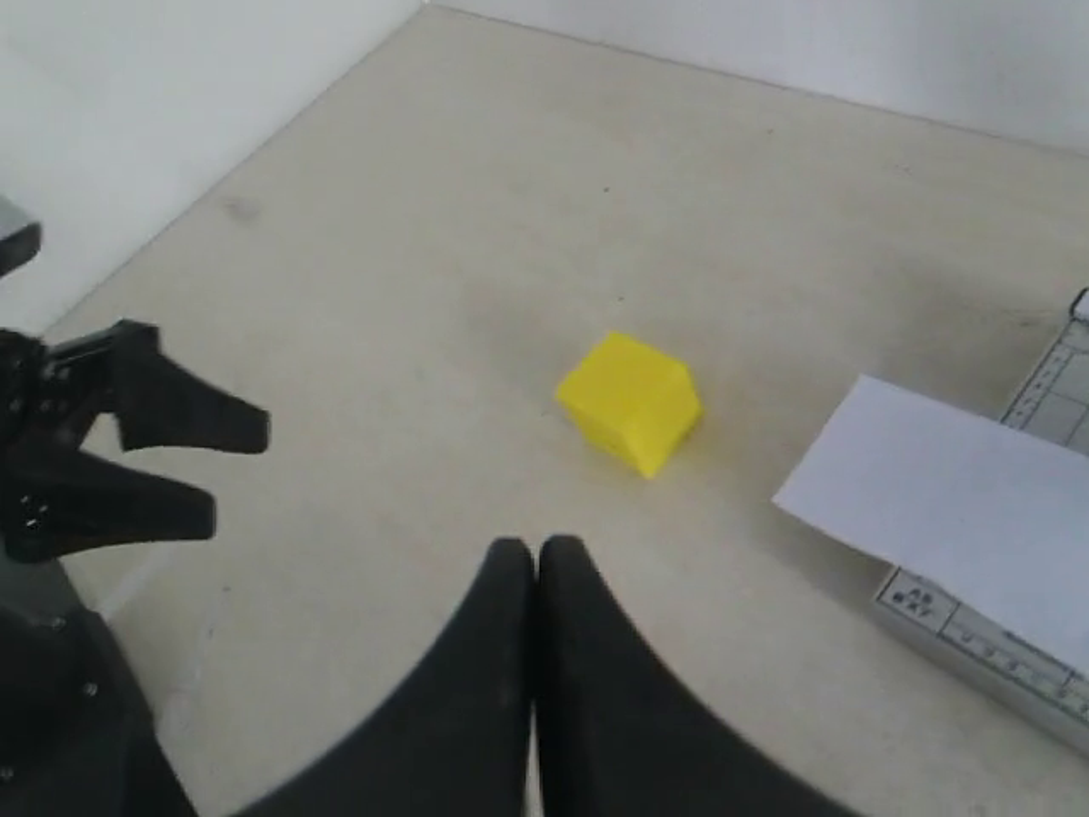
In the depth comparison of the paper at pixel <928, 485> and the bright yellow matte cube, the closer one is the paper.
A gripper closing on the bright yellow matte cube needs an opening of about 81 mm.
